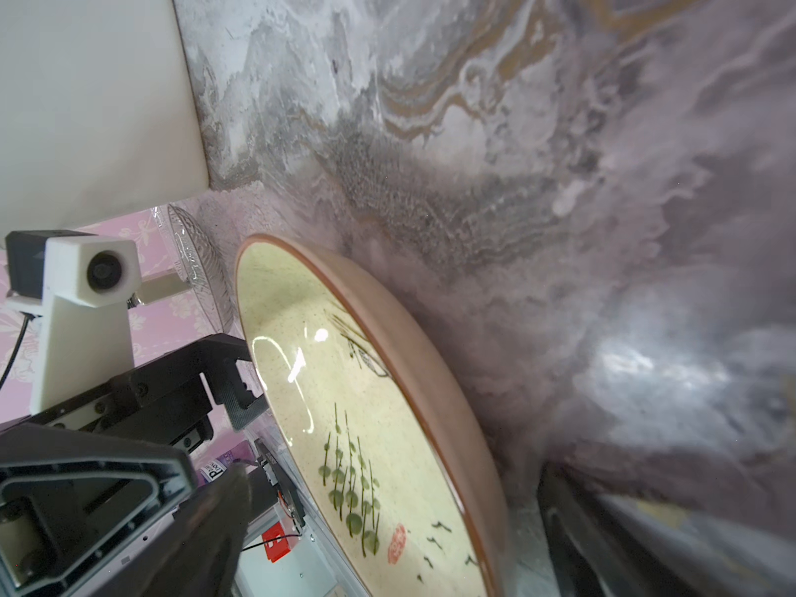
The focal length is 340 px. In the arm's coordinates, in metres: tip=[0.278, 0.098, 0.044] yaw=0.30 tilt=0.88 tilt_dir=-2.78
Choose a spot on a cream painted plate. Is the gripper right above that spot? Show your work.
Cream painted plate: at (364, 452)
Where the gripper would land: (469, 412)
Error right in the picture ~ -0.058 m
Error up in the picture ~ -0.075 m
Picture right, in the arm's axes = (cos(yaw), sin(yaw)) = (cos(0.30), sin(0.30)) = (0.955, 0.296)
Picture up, in the arm's axes = (-sin(yaw), cos(yaw)) = (-0.296, 0.955)
Move = error right * picture right + error up * picture up = -0.058 * (0.955, 0.296) + (-0.075) * (-0.296, 0.955) = (-0.033, -0.089) m
Goal = tip + move = (0.278, 0.098) + (-0.033, -0.089) = (0.245, 0.009) m
Length of the move = sqrt((-0.033)**2 + (-0.089)**2) = 0.095 m
Lined up (within 0.02 m)? 0.095 >= 0.02, so no
